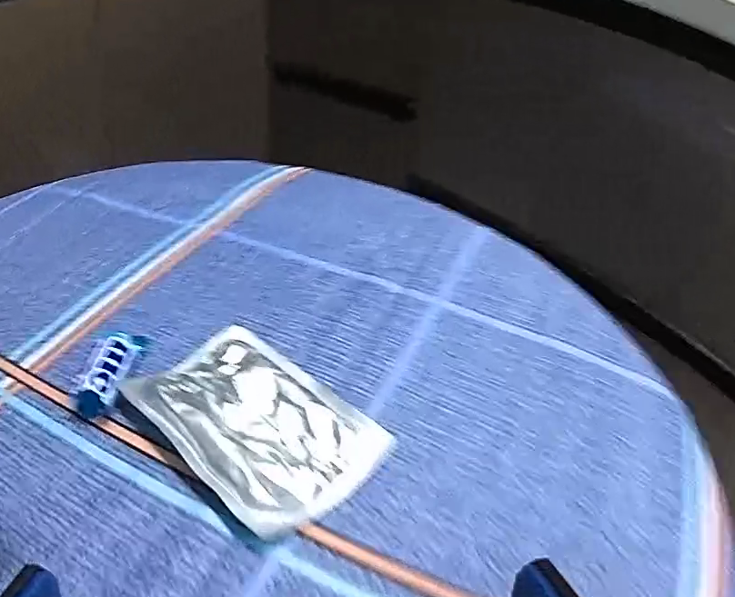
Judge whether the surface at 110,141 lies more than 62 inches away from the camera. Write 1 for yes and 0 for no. 0
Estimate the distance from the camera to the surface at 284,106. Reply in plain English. Close to 39.9 inches.
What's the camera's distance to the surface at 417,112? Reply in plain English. That's 31.9 inches.
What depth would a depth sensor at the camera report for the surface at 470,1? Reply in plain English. Its depth is about 26.3 inches.
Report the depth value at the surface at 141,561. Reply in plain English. Estimated at 6.4 inches.
